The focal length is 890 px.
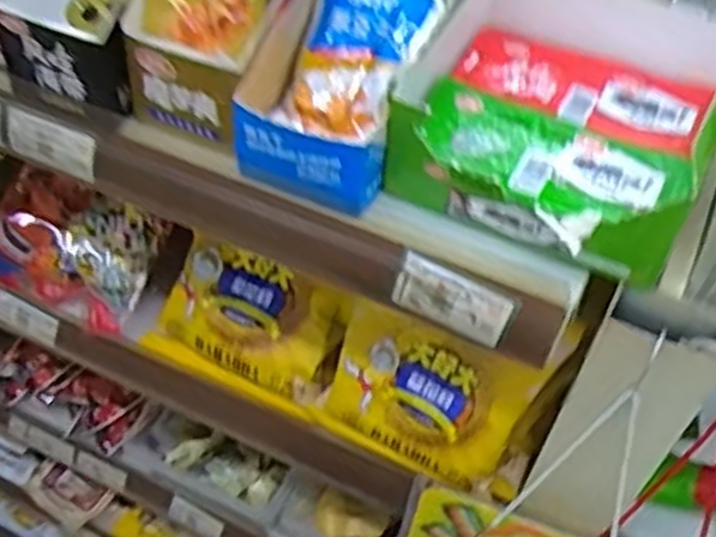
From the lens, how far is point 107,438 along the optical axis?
0.840 metres

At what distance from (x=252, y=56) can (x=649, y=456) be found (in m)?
0.299

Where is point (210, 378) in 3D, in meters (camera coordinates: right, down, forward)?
(-0.110, 0.082, 0.652)

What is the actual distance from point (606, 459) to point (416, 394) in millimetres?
138

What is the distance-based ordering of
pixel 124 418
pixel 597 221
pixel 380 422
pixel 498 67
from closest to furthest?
pixel 597 221 → pixel 498 67 → pixel 380 422 → pixel 124 418

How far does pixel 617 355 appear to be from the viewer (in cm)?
44.1

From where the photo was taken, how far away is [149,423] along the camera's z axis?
0.837 meters

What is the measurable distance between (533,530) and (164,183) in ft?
1.050

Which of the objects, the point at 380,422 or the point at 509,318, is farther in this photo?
the point at 380,422

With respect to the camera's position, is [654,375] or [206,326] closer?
[654,375]

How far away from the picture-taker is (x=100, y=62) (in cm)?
46.2

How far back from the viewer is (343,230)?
47.1cm

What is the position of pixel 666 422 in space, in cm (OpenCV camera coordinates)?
(15.8, 8.0, 46.1)

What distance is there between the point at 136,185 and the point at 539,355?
265 mm

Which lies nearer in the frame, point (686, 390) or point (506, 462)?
point (686, 390)

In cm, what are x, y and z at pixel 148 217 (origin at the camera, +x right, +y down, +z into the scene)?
(-15.9, -3.8, 66.7)

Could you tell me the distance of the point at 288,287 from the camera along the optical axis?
631 mm

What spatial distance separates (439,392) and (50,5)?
0.338m

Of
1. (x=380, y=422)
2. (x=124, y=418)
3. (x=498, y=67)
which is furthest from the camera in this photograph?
(x=124, y=418)

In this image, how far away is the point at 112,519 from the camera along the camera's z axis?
3.570ft

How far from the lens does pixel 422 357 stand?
0.594 meters

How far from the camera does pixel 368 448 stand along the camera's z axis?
619mm

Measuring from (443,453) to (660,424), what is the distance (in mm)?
169
